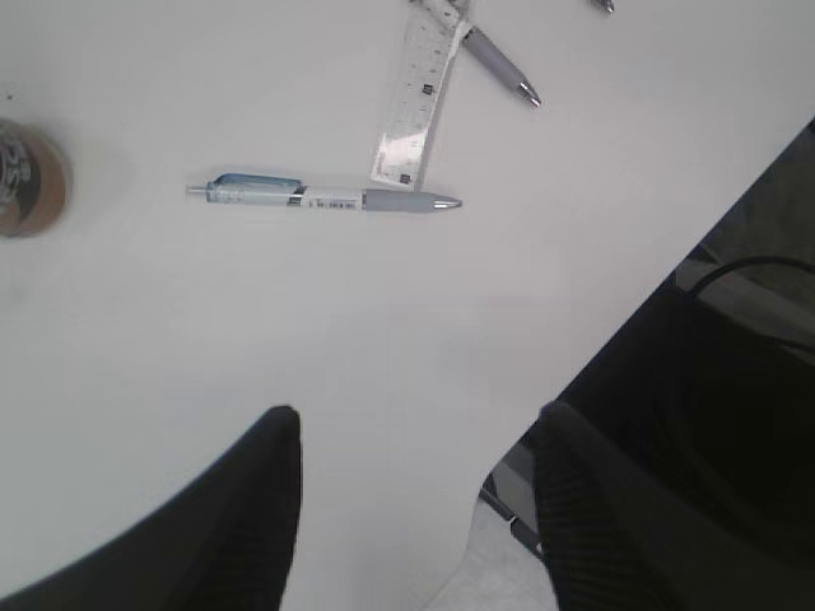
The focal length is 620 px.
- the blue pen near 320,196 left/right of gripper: left
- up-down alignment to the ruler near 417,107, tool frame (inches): up 1.6
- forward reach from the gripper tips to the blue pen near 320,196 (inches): 9.1
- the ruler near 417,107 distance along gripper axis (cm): 25.6
